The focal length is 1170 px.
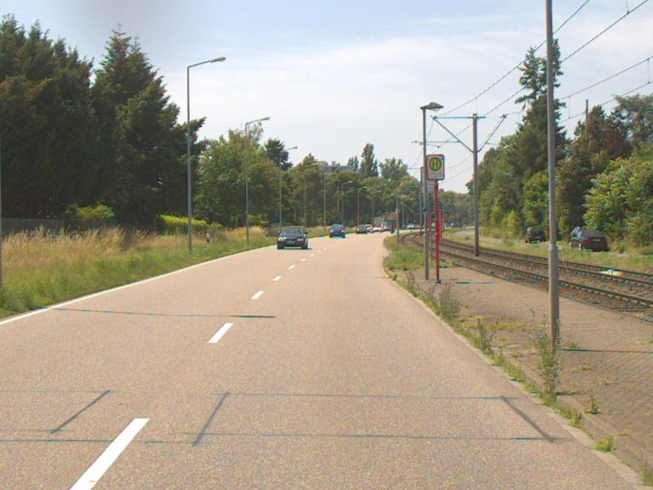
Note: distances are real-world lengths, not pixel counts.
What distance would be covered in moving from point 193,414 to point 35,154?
47953mm

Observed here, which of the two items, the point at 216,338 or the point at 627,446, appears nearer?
the point at 627,446

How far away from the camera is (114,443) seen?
8.49m

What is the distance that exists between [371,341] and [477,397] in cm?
511

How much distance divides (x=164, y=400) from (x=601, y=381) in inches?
163

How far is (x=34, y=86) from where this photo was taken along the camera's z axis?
55791 mm

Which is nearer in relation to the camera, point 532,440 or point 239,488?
point 239,488

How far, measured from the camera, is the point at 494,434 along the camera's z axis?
29.6ft

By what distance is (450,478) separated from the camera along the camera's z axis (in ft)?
24.1

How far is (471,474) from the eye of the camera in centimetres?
756

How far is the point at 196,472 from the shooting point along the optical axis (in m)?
7.47

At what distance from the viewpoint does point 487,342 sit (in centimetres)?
1490

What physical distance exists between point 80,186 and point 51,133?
17.5 feet

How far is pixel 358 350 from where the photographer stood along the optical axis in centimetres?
1487

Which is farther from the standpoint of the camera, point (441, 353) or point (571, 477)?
point (441, 353)

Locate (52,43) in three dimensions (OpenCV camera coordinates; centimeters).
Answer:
(-1308, -918, 5589)

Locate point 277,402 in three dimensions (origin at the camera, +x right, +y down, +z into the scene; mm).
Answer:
(-438, 1339, 10474)

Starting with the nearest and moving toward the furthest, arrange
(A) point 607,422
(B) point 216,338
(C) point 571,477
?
(C) point 571,477 → (A) point 607,422 → (B) point 216,338

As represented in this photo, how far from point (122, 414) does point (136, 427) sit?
2.21 ft

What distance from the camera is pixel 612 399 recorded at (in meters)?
10.2

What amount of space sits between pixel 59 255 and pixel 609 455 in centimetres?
3260

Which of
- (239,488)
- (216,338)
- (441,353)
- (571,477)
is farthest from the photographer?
(216,338)

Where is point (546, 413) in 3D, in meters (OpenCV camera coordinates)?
(1.87, 1.37, 9.99)
